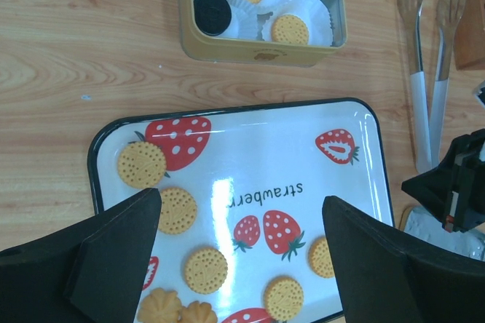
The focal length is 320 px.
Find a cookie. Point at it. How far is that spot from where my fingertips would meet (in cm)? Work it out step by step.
Where the fingertips would meet: pixel (240, 199), depth ≈ 14.9 cm
Cookie: pixel (207, 262), depth ≈ 33.1 cm
Ahead = object depth − fingertip depth = 33.1 − 14.9 = 18.2 cm
Right of the fingertips ≈ -3.6 cm
Down from the fingertips ≈ 9.0 cm
Straight-line distance = √(ahead² + right² + down²) = √(18.2² + (-3.6)² + 9.0²) = 20.6 cm
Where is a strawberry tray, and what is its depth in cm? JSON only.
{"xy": [260, 158], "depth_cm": 37.1}
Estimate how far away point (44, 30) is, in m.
0.30
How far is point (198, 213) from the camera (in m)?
0.34
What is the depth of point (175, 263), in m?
0.33
